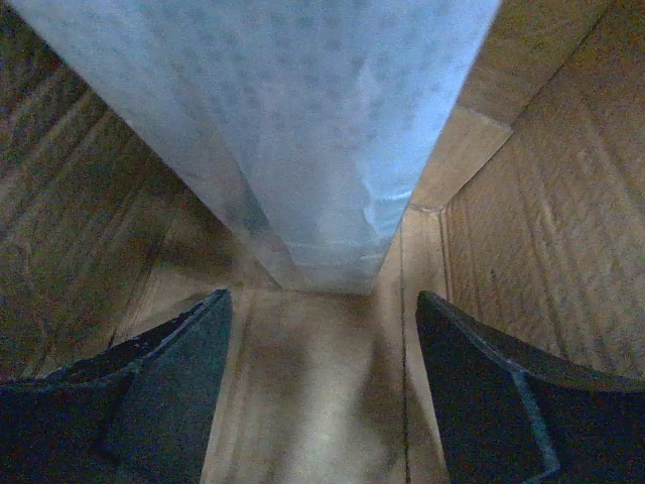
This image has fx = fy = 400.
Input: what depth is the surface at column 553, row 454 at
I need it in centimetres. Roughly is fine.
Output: 6
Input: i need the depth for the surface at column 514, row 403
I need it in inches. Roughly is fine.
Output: 3
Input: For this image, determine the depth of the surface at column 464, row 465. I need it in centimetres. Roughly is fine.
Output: 9
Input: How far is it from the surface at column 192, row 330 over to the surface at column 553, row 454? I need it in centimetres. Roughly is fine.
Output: 8
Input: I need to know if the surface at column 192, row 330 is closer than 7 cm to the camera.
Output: no
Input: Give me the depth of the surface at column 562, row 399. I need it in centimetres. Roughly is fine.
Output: 5
